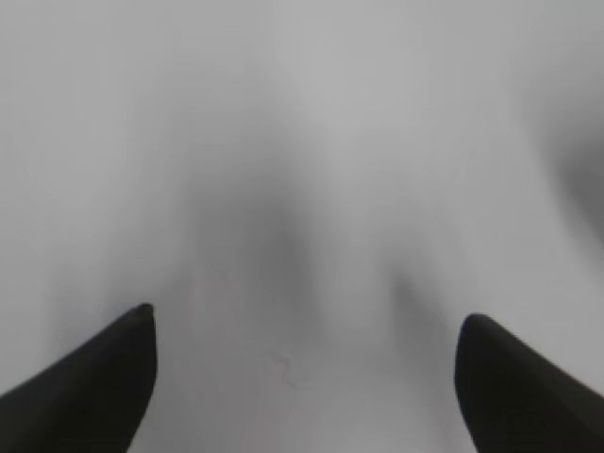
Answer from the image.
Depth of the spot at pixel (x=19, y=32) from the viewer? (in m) 0.248
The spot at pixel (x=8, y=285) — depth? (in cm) 20.1
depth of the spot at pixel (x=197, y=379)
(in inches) 7.1
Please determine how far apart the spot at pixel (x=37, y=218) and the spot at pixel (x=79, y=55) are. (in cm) 8.8
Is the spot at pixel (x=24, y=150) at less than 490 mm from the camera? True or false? True
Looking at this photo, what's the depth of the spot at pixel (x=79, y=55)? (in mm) 239
